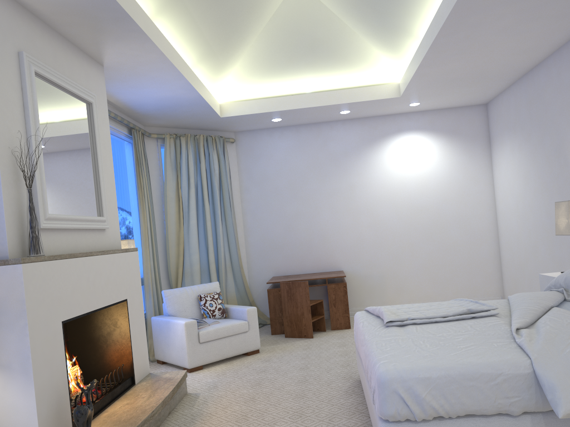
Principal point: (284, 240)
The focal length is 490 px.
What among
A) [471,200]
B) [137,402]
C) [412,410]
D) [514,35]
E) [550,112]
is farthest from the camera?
[471,200]

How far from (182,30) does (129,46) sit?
2.36ft

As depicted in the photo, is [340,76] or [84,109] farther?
[340,76]

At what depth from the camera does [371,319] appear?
10.6 ft

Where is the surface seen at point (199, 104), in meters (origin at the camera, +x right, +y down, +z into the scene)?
(-0.85, -1.35, 4.91)

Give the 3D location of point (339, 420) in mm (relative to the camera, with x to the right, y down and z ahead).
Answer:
(321, 1069, 2913)

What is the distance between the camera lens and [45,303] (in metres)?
2.46

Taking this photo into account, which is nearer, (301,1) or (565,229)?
(565,229)

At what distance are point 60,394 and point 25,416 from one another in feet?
0.72

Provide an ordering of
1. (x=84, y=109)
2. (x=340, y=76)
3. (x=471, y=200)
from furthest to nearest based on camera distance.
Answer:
(x=471, y=200) → (x=340, y=76) → (x=84, y=109)

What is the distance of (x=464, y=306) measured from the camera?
319 centimetres

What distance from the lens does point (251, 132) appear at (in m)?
6.34

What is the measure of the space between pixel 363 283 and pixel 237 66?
9.87 ft

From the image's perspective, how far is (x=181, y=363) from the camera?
14.3 feet

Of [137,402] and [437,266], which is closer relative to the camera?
[137,402]

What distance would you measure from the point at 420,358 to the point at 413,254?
13.6 feet

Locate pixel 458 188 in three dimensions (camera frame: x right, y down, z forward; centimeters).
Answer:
(217, -65, 616)

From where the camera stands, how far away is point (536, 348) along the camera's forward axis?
213 cm

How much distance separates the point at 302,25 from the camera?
4842mm

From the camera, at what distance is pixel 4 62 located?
8.13 ft

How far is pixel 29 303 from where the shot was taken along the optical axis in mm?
2327

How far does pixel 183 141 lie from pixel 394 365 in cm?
433

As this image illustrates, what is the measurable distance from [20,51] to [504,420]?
2.96 m
